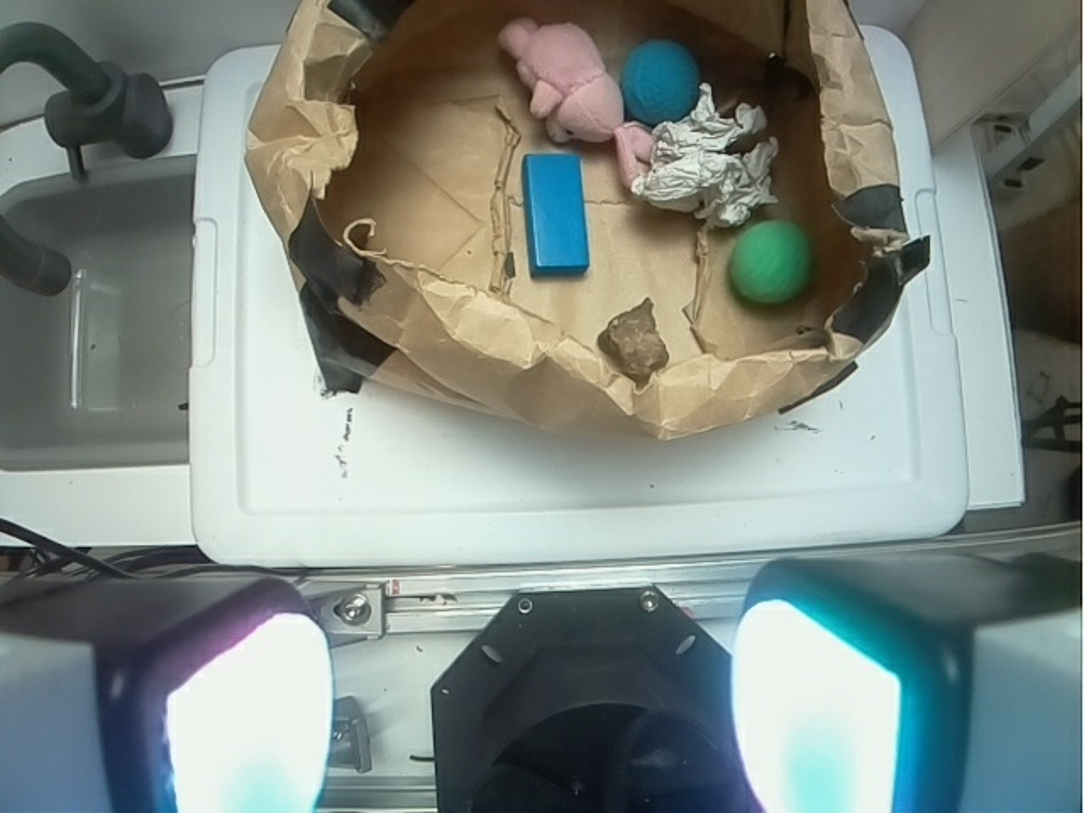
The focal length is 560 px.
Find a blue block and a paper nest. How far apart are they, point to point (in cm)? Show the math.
Blue block: at (553, 214), depth ≈ 29.1 cm
Paper nest: at (708, 166), depth ≈ 26.3 cm
Offset in the image plane ≈ 7.5 cm
Depth offset = 29.1 - 26.3 = 2.8 cm
Straight-line distance = √(offset in the image plane² + depth offset²) = √(7.5² + 2.8²) = 8.0 cm
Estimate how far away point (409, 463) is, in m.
0.297
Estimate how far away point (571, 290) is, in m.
0.296
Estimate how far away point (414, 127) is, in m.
0.302
